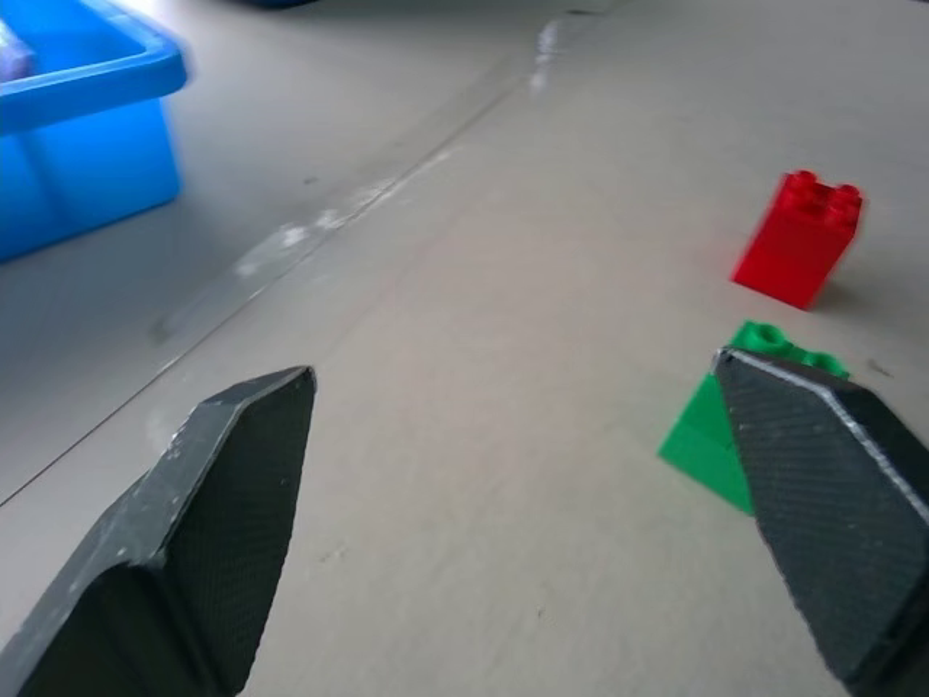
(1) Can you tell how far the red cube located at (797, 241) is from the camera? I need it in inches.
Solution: 8.3 in
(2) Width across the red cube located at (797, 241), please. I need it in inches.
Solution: 1.2 in
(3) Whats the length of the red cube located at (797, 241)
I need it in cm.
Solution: 4.7 cm
